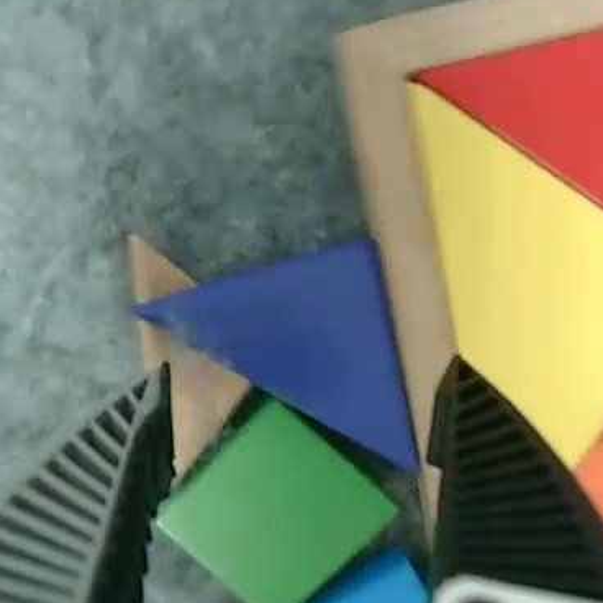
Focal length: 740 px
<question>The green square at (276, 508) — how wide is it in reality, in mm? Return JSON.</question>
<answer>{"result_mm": 35}</answer>
